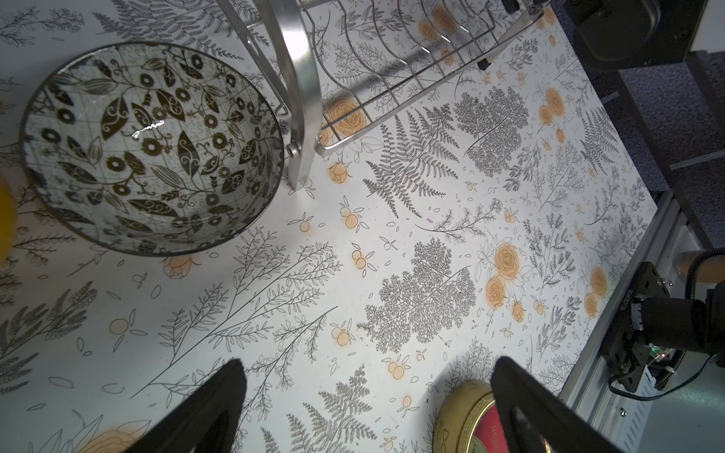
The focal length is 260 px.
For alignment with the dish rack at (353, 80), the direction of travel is left.
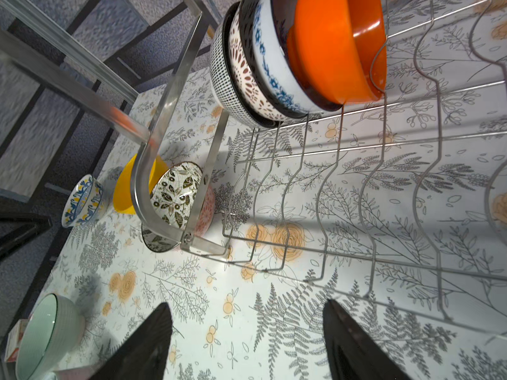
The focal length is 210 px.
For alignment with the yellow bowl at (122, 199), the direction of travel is left.
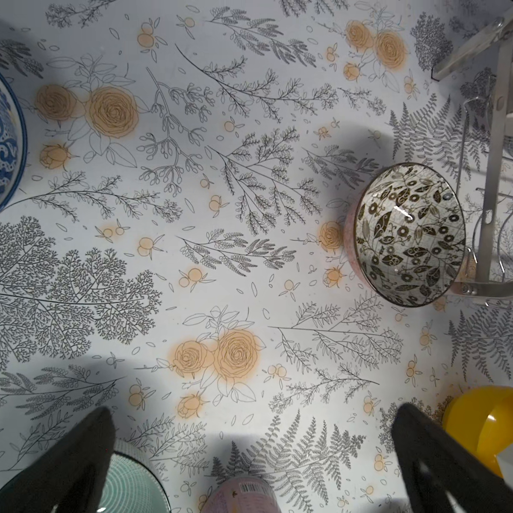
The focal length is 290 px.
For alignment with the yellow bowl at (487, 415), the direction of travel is right.
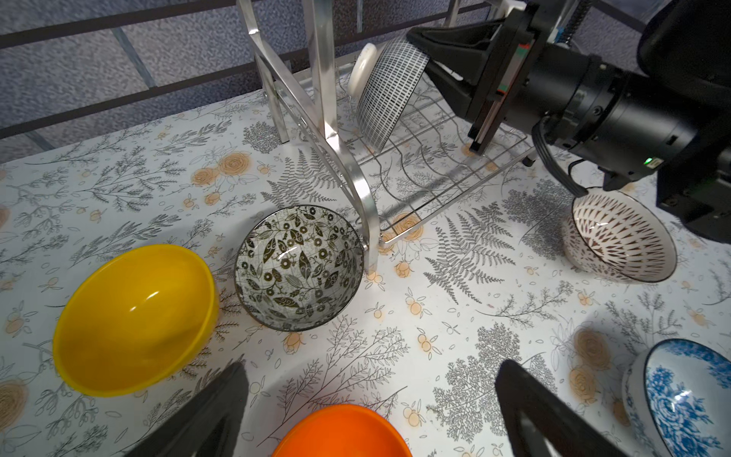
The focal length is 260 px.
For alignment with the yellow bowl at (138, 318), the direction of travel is left.
